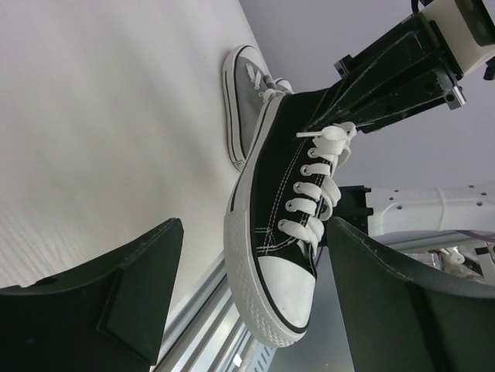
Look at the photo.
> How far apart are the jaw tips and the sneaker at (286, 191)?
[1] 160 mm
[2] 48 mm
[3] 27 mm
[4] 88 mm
[4] 88 mm
